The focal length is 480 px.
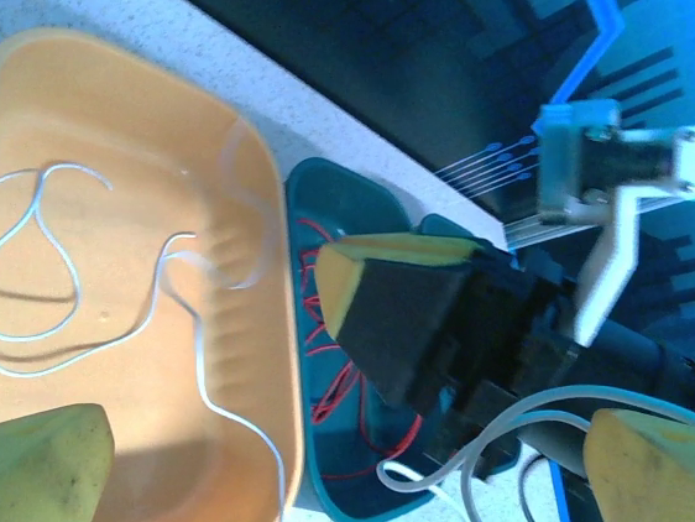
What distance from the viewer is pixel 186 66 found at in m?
0.358

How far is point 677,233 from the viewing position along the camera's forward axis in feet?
2.428

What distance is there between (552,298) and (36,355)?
0.230 metres

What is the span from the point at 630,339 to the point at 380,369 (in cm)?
9.1

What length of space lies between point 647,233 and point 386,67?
54.3 cm

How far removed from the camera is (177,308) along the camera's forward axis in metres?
0.294

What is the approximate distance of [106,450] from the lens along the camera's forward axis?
0.304 feet

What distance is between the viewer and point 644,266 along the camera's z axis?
2.491 feet

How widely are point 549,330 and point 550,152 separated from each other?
5.8 cm

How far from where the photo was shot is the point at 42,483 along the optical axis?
74 mm

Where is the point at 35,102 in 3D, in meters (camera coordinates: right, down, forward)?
(-0.157, -0.080, 0.237)

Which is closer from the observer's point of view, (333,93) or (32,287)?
(32,287)

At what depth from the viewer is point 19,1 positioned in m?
0.268

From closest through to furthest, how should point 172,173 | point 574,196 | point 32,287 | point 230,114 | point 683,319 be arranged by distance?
point 574,196
point 32,287
point 230,114
point 172,173
point 683,319

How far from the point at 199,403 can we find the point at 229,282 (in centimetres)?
7.6

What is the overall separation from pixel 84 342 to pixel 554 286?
22.4cm

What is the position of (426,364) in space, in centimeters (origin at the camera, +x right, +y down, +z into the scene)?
(2.9, 3.8, 17.7)

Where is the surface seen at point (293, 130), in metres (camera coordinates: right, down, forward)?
(-0.050, -0.121, 0.443)

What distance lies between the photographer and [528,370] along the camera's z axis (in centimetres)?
15.4

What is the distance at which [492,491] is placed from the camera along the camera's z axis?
555 millimetres

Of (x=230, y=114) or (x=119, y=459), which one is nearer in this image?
(x=119, y=459)

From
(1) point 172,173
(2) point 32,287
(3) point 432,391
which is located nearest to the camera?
(3) point 432,391

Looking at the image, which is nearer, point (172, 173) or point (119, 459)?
point (119, 459)
